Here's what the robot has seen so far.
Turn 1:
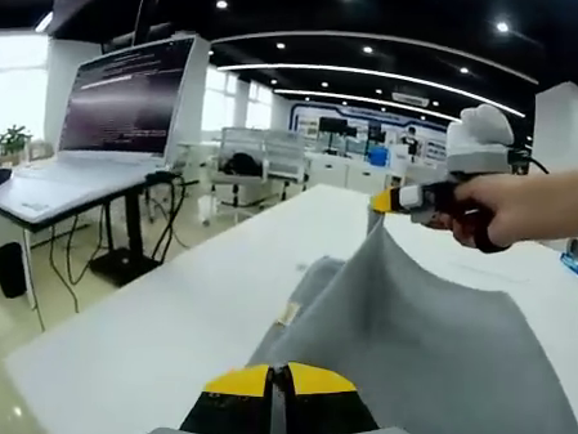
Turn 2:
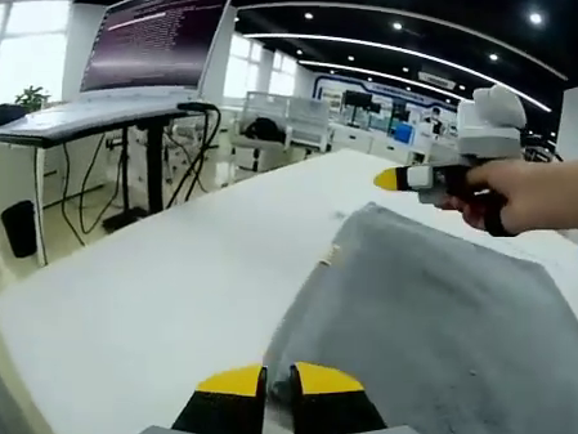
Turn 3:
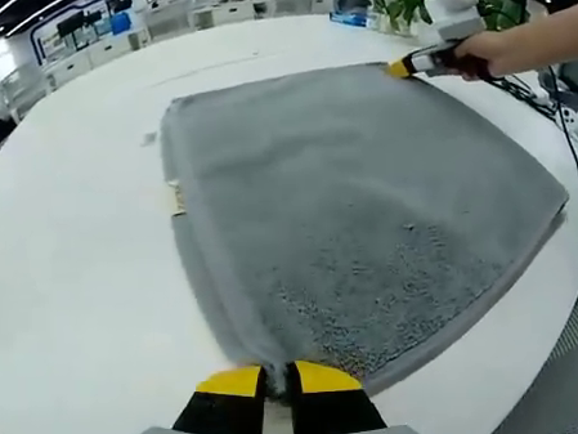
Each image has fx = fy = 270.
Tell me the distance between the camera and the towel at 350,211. ~0.17 m.
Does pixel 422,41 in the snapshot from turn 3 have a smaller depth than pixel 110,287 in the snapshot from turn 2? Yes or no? No.
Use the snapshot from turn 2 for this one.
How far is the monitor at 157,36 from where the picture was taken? ~0.36 m.
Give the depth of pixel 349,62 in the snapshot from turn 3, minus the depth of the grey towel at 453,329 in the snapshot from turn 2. 0.23 m.
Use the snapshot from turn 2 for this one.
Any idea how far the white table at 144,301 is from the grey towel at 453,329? ~0.24 m.
